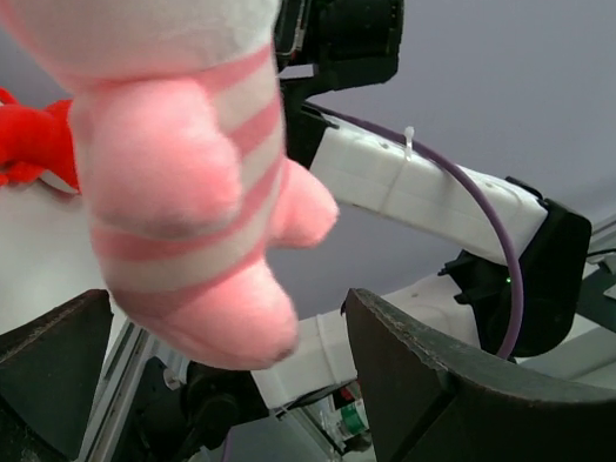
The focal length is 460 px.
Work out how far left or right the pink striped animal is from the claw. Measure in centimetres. 1.4cm to the left.
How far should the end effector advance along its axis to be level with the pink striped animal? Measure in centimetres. ~1.8cm.
